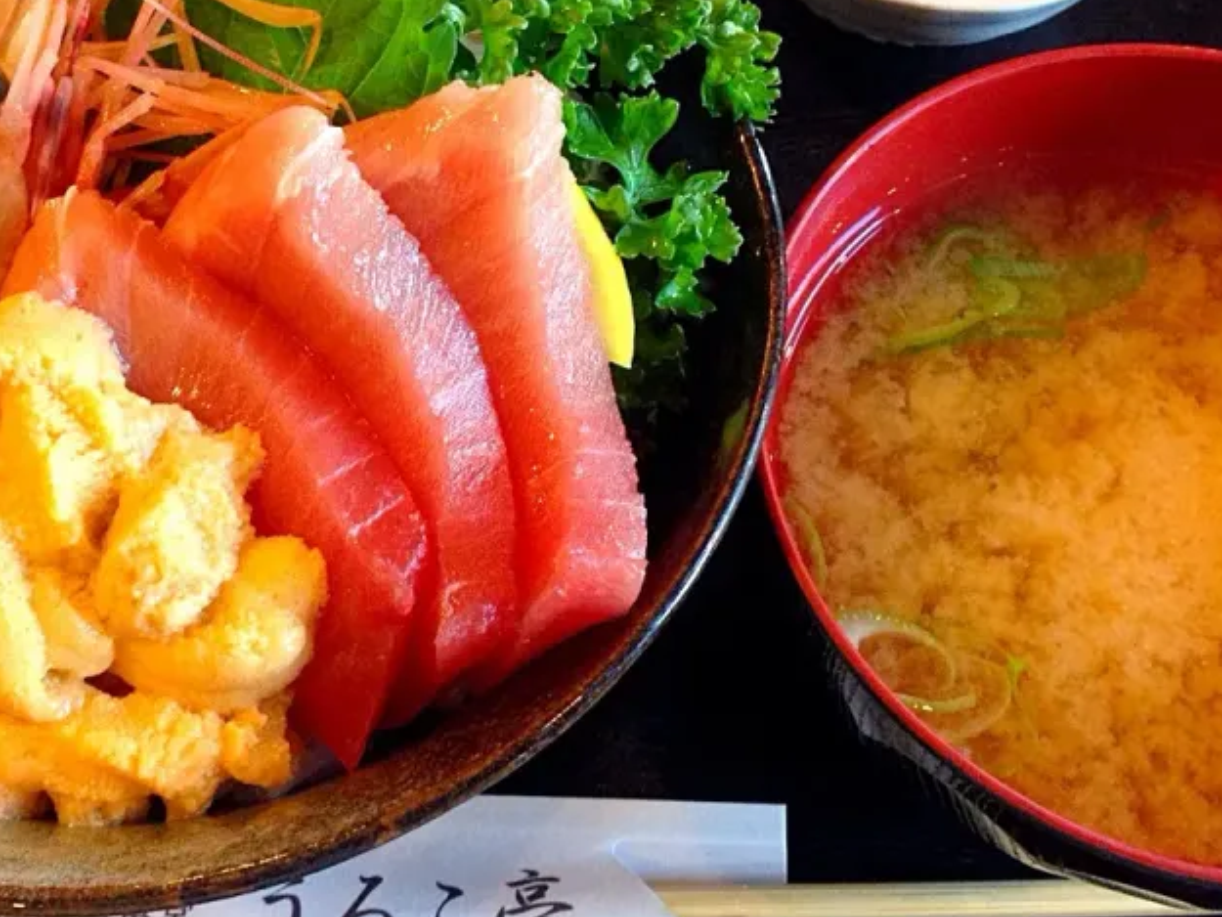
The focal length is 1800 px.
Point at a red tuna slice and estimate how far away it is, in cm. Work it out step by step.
Location: (382, 360)
Edge pixels: (259, 126), (505, 642)
Apparent size = sqrt((505 - 259)^2 + (642 - 126)^2) = 572 px
Actual size: about 7.5 cm
Distance from the camera = focal length * actual size / apparent size = 1800 * 7.5 / 572 = 23.6 cm
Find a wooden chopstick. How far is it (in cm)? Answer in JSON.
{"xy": [945, 902], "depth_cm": 26.8}
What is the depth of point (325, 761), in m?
0.242
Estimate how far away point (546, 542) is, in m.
0.235
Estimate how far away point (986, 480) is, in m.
0.292
